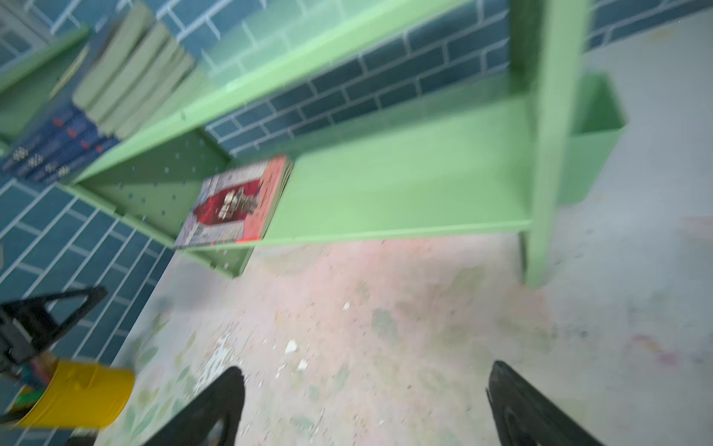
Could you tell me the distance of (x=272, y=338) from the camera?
391 mm

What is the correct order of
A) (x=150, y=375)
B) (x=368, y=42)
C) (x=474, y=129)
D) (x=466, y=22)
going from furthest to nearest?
1. (x=150, y=375)
2. (x=466, y=22)
3. (x=474, y=129)
4. (x=368, y=42)

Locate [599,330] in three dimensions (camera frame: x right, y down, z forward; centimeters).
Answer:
(22.2, 8.5, 23.4)

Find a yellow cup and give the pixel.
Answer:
(77, 397)

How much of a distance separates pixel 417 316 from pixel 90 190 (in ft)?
1.49

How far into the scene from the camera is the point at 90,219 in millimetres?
578

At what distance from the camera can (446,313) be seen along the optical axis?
0.30m

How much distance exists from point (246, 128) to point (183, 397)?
0.58 m

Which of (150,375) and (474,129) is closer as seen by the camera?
(474,129)

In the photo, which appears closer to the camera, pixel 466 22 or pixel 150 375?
pixel 466 22

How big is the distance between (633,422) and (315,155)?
1.347ft

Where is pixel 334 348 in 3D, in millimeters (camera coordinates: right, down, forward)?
(-38, 145, 339)

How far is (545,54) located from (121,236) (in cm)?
85.8

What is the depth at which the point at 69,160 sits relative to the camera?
24.3 centimetres

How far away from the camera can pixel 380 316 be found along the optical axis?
335mm

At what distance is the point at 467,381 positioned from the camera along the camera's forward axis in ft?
0.84

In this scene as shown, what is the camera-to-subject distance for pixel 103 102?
203 millimetres

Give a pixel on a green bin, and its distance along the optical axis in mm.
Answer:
(590, 138), 226 mm

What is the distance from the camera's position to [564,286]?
0.26 metres
